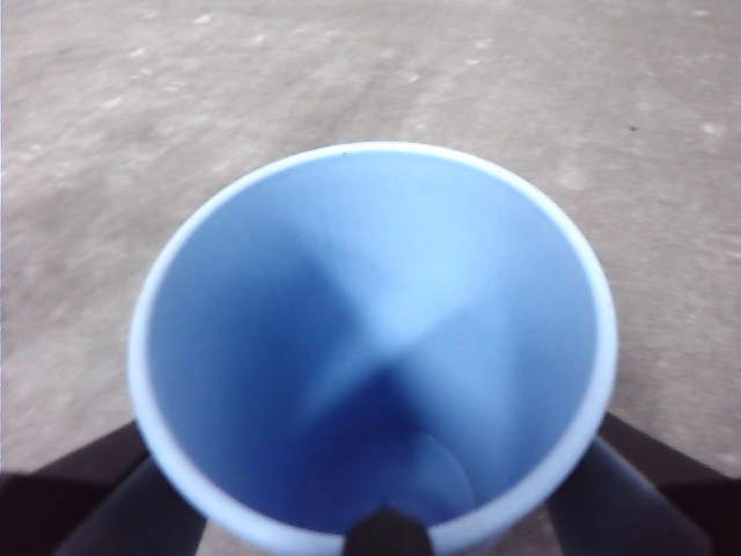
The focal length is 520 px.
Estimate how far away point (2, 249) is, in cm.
27.6
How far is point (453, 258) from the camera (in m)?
0.12
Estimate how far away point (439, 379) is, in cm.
14.1
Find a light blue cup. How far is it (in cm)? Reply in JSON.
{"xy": [374, 329], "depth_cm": 13.7}
